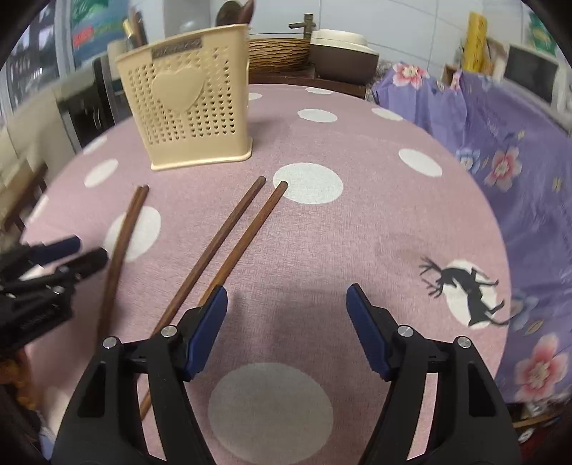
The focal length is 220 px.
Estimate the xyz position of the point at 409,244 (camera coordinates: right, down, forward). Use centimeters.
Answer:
(10.5, 1.2, 16.8)

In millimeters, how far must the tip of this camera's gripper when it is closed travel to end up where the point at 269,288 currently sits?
19

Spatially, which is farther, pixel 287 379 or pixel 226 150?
pixel 226 150

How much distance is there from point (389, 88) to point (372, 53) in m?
0.13

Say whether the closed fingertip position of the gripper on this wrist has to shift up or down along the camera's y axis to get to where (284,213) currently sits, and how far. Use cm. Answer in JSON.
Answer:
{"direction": "up", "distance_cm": 5.1}

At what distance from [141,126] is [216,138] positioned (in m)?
0.09

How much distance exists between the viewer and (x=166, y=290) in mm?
138

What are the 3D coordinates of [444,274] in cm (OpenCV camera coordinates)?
(13.3, 3.7, 14.8)

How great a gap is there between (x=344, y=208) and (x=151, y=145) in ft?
0.75

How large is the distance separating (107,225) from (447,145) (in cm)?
87.8

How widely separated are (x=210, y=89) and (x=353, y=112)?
29.9cm

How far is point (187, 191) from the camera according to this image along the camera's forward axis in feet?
0.68

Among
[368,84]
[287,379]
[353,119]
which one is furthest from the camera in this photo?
[368,84]

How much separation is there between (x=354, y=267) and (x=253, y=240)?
0.08m

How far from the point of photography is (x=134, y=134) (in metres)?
0.33

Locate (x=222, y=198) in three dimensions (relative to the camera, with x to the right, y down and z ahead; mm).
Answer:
(-60, -31, 200)

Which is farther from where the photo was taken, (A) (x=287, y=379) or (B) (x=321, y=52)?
(B) (x=321, y=52)

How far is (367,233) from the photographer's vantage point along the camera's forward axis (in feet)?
0.58

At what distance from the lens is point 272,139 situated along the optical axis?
27.8 cm

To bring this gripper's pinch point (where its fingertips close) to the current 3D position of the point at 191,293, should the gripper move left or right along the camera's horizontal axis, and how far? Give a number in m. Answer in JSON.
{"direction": "left", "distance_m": 0.067}

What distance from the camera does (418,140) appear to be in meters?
0.31

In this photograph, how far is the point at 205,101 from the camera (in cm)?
18.1

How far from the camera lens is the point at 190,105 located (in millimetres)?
181

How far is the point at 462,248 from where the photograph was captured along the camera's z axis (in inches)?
6.50

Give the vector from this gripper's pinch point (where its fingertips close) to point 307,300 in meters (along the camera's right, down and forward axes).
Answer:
(0.013, 0.009, 0.009)

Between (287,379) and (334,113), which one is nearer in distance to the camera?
(287,379)

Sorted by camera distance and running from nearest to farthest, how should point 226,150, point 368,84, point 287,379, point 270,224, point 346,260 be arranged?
point 287,379
point 346,260
point 270,224
point 226,150
point 368,84
